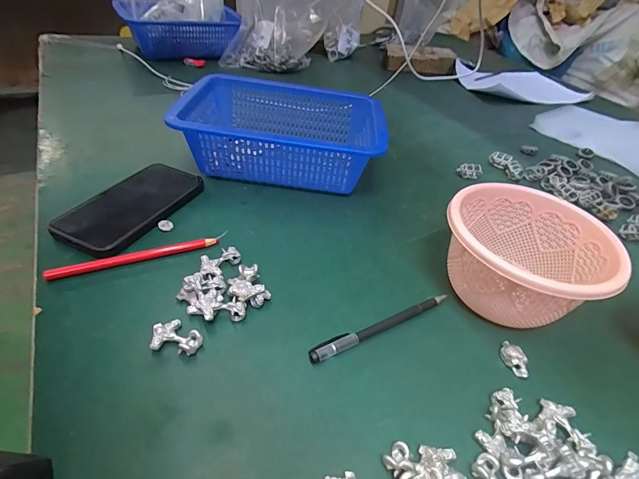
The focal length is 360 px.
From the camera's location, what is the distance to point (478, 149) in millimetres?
623

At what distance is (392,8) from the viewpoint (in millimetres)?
2439

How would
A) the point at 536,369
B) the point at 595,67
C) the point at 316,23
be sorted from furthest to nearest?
the point at 595,67, the point at 316,23, the point at 536,369

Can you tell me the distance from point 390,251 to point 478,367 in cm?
15.8

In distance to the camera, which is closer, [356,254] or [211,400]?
[211,400]

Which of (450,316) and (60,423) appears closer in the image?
(60,423)

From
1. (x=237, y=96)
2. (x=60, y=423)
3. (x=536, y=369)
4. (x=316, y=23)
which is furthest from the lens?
(x=316, y=23)

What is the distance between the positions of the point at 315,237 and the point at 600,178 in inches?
19.18

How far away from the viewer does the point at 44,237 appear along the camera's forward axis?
0.354 metres

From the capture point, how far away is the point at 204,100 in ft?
1.556

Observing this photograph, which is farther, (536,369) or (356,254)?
(356,254)

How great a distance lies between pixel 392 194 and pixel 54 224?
0.398m

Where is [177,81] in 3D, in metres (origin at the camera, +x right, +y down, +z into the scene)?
(-0.259, -0.290, 0.663)

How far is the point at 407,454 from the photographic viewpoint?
9.56 inches

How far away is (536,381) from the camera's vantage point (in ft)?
0.999

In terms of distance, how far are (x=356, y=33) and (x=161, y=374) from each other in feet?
3.263

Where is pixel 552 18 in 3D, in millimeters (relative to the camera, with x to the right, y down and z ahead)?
(922, -877, 1437)

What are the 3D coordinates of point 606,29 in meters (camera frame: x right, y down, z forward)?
(1.079, -0.790, 1.365)

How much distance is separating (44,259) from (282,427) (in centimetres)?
27.4

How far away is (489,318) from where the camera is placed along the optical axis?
33.8cm

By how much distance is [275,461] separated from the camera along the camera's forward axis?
24.1cm

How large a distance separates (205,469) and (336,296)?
0.584 feet

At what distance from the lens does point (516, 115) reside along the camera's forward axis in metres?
0.768
